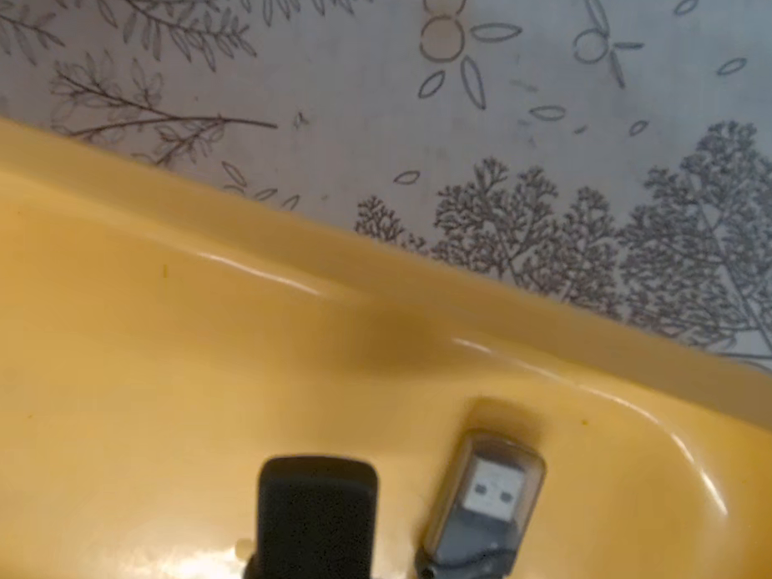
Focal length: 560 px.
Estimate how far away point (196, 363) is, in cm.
13.6
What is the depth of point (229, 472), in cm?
14.0
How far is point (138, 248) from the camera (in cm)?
13.3
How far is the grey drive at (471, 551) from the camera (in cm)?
12.2
